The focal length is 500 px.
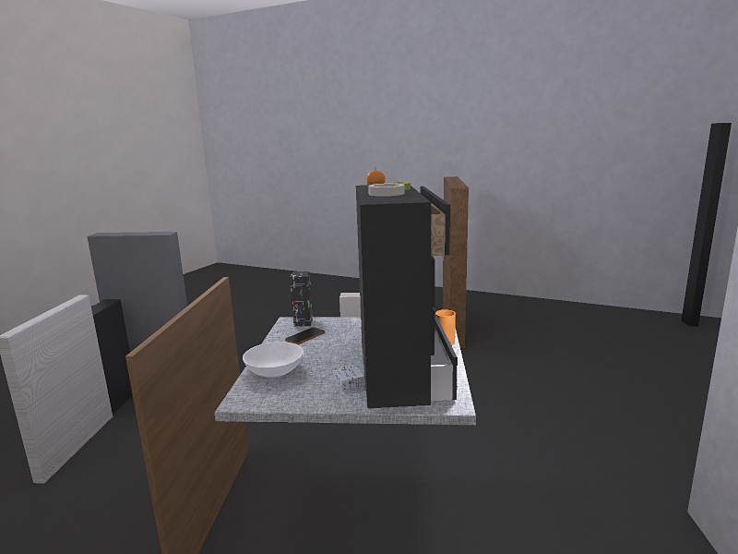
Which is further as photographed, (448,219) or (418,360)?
(418,360)

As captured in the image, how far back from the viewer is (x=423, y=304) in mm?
1311

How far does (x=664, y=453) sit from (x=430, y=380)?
1478mm

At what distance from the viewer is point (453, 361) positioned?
1.37 metres

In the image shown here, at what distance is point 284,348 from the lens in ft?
5.55

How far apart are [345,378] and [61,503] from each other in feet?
4.63

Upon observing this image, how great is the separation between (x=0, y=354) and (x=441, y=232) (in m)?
1.82

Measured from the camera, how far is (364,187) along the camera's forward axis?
158.8cm

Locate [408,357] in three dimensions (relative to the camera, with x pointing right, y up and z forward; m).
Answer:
(0.105, -0.216, 1.351)

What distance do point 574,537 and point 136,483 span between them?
68.48 inches

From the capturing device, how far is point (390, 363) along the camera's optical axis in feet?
4.44

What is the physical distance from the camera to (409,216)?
1244mm

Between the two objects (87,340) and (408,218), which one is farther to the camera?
(87,340)

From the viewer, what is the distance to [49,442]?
2.17m

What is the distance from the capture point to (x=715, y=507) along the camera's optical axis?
1.70 meters

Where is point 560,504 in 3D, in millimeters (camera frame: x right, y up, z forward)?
(732, -870, 1927)

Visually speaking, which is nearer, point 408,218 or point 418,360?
point 408,218

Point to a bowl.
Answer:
(273, 358)

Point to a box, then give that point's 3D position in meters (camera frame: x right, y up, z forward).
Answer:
(349, 377), at (-0.059, -0.299, 1.503)
